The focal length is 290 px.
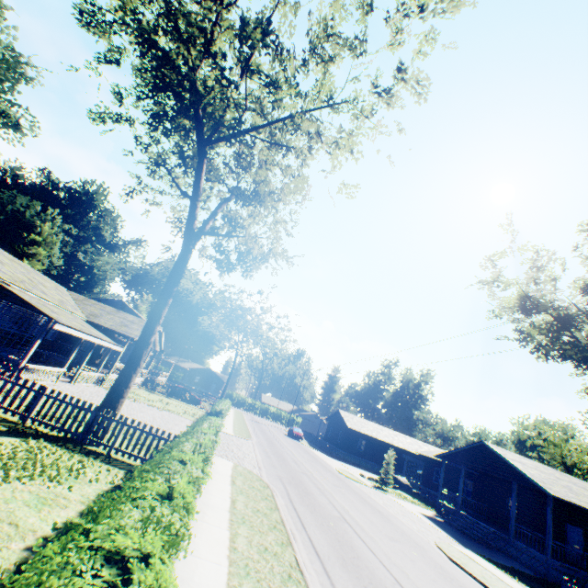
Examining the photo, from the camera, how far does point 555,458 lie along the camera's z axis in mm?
65938

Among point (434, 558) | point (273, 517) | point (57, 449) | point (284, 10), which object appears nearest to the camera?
point (57, 449)

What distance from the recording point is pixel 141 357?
38.7ft

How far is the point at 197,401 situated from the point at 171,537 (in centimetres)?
3617

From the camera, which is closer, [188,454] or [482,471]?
[188,454]

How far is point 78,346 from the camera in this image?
1948 cm

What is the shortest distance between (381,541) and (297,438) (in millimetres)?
37482

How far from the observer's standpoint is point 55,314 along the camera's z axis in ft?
57.2

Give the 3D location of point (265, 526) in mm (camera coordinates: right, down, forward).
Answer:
(-865, 7185, 9070)

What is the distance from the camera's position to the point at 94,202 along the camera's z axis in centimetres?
5619

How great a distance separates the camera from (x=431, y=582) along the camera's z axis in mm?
9992

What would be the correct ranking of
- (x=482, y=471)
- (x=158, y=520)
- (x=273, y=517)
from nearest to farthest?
(x=158, y=520), (x=273, y=517), (x=482, y=471)

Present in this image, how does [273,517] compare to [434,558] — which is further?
[434,558]

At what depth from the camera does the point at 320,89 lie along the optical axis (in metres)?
12.8

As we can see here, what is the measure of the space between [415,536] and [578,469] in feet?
245

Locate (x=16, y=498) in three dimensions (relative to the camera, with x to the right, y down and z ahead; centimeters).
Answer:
(-570, 419, 603)

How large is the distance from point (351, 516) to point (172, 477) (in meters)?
12.7

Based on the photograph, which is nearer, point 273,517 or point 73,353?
point 273,517

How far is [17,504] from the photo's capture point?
19.2 feet

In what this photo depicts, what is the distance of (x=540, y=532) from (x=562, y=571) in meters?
5.49

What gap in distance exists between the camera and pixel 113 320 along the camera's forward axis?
89.9 ft

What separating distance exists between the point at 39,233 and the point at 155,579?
177 feet

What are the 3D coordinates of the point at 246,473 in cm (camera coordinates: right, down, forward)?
(-231, 878, 1438)
